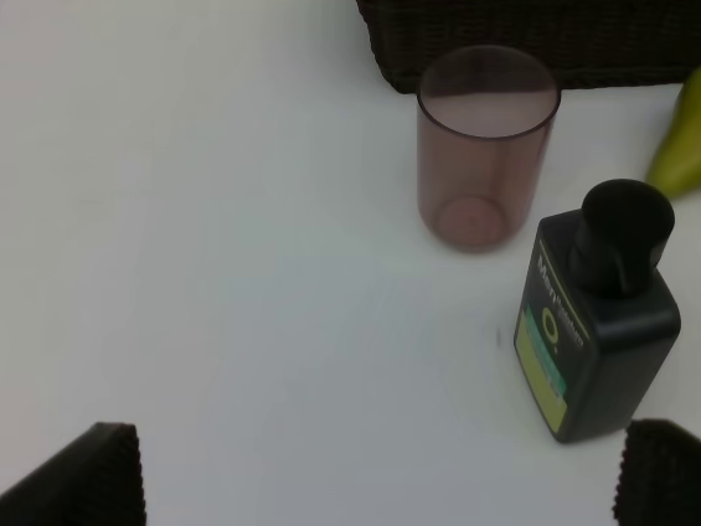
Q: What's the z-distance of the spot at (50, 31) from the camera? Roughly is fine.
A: roughly 20 in
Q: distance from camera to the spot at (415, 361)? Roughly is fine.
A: roughly 15 in
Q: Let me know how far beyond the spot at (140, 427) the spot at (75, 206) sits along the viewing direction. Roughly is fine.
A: roughly 3 in
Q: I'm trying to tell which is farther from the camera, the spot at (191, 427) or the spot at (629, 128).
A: the spot at (629, 128)
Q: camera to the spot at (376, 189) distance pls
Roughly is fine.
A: roughly 17 in
